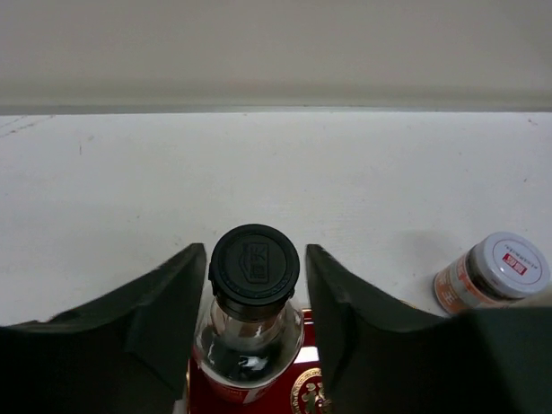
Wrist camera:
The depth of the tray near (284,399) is 31.9 cm.
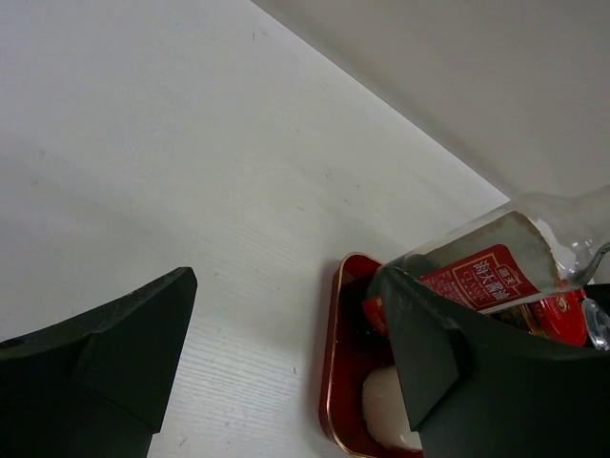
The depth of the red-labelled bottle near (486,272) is 22.8 cm.
